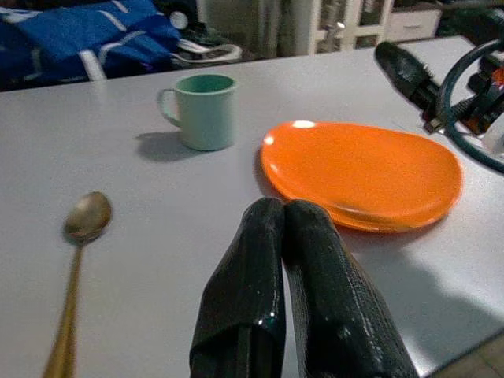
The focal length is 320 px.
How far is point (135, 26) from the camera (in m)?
0.69
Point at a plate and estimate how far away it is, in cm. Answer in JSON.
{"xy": [389, 192], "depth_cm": 35.7}
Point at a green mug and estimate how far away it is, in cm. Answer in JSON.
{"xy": [203, 96], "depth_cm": 38.2}
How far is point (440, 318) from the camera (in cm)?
23.4
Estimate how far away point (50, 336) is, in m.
0.21
